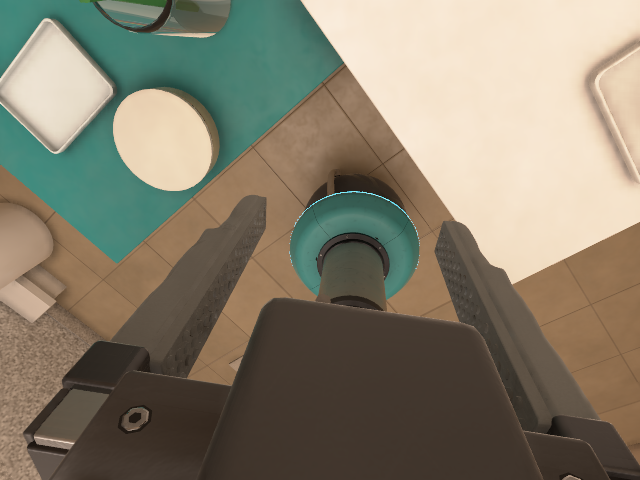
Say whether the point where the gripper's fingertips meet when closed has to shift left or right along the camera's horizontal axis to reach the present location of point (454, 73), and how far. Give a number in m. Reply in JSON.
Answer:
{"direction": "right", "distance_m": 0.110}

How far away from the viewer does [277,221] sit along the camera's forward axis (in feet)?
4.490

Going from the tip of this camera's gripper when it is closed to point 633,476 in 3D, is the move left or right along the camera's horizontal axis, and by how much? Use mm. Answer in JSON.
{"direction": "right", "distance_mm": 42}

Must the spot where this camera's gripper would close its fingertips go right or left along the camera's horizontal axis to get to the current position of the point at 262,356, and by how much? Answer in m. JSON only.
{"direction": "left", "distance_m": 0.021}

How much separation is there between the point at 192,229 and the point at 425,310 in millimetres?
1013

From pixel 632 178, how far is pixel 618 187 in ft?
0.045

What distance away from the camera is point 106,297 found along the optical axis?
1644 millimetres

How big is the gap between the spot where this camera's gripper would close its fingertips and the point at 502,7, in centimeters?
27.4

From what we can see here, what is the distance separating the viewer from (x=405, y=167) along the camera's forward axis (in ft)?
4.005

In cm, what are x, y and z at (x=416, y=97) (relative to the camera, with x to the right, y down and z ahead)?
(9.3, -13.8, 34.4)

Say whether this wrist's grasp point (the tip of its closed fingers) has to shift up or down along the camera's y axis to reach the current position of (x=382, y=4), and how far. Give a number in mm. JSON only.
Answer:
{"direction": "up", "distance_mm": 199}

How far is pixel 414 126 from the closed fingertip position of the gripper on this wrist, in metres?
0.231

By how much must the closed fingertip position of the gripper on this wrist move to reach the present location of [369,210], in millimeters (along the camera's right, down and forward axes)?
(109, -66, 725)

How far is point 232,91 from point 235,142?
0.062 m

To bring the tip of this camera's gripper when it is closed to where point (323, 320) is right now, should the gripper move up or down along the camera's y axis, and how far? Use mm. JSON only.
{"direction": "down", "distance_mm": 18}

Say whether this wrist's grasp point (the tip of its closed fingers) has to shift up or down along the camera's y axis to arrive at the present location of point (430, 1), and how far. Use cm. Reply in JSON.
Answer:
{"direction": "up", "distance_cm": 19.8}

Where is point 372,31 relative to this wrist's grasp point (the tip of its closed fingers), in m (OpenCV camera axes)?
(0.033, -0.181, 0.154)

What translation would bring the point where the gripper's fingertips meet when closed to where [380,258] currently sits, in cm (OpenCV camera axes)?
(14.1, 5.5, 74.8)

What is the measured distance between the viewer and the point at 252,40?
40.7 cm

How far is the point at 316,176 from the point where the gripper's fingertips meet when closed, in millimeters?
1122
